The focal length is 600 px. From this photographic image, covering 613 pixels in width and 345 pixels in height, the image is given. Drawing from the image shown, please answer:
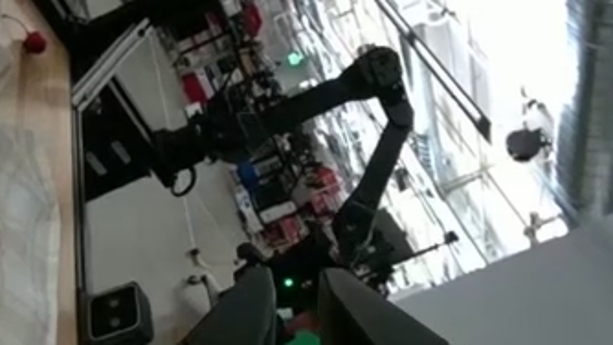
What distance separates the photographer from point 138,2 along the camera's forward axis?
0.751 meters

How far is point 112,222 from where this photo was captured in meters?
3.278

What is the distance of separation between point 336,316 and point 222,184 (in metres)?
5.767

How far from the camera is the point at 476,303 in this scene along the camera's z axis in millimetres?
3401

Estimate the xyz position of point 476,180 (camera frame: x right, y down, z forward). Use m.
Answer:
(1.303, 0.070, 4.753)

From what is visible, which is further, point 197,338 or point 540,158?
point 540,158

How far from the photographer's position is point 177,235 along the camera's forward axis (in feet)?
14.700

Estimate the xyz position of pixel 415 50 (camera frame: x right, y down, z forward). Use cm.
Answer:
(81.1, -91.6, 462.3)

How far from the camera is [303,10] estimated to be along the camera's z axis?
4.738m

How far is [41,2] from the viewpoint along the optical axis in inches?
28.13

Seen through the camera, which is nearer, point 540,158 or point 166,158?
point 166,158

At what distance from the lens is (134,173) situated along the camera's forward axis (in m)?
0.913

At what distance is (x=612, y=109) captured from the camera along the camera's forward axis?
3.191m

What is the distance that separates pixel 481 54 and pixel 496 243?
135.6 centimetres

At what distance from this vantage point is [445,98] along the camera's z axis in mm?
4772

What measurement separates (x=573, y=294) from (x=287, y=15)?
112.62 inches

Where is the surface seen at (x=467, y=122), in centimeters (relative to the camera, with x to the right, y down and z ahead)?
(122.7, -38.4, 475.1)

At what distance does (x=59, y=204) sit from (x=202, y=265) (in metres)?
4.338

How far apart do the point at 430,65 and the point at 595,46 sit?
174.6cm

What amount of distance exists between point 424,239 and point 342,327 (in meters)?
4.712

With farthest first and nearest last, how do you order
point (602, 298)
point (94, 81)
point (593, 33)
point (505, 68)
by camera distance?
point (505, 68)
point (602, 298)
point (593, 33)
point (94, 81)

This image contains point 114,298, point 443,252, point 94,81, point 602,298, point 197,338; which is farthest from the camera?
point 443,252

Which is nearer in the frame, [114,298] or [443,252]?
[114,298]
